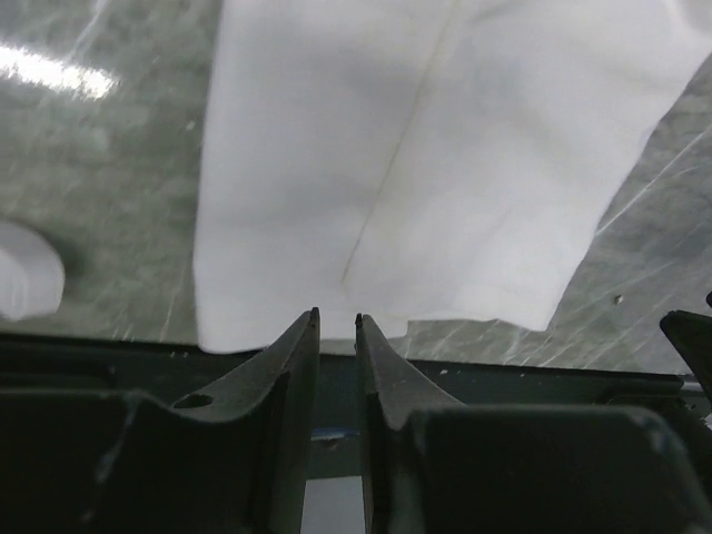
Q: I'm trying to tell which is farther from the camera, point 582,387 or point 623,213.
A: point 582,387
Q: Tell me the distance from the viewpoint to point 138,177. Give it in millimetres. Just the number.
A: 182
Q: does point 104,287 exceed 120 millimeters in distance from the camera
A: Yes.
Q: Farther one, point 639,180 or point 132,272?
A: point 639,180
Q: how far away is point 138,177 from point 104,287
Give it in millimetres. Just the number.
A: 59
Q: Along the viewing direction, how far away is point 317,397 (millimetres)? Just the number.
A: 288
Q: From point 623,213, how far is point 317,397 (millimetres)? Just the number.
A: 234
